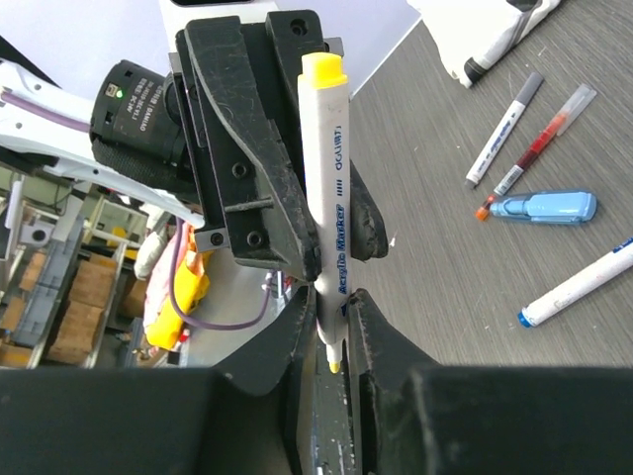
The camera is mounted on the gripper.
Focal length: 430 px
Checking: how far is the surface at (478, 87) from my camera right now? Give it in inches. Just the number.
18.2
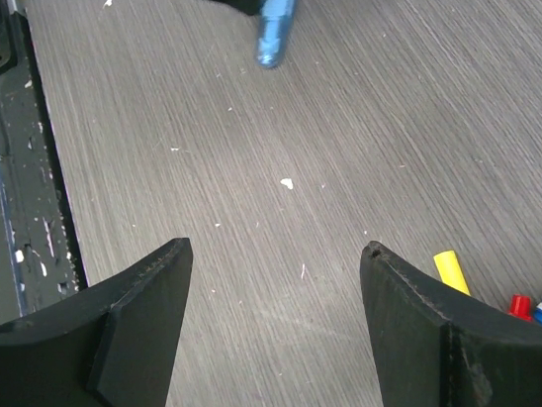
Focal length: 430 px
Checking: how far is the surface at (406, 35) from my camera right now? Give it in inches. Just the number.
12.0
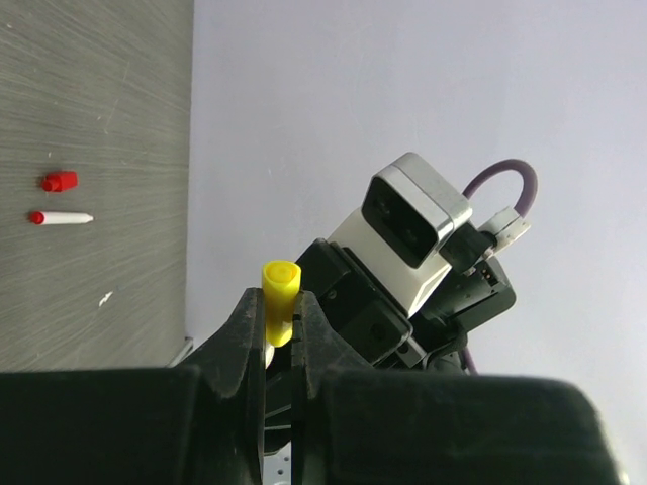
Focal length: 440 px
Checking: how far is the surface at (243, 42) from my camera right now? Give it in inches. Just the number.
27.2
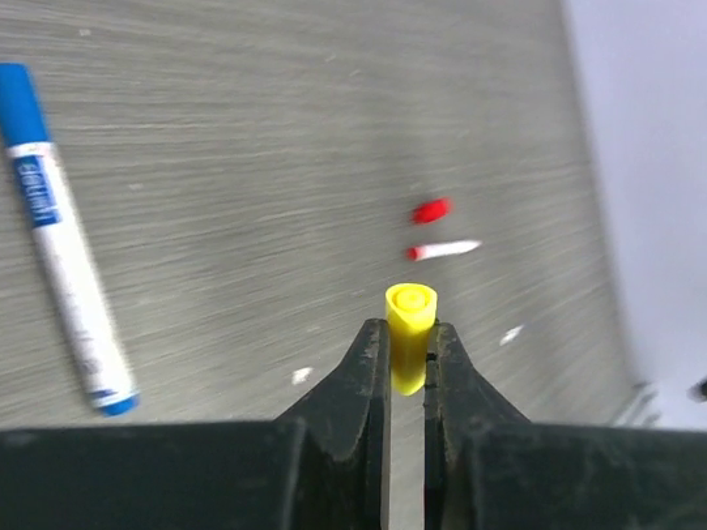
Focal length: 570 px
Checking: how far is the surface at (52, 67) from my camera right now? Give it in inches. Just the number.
9.9
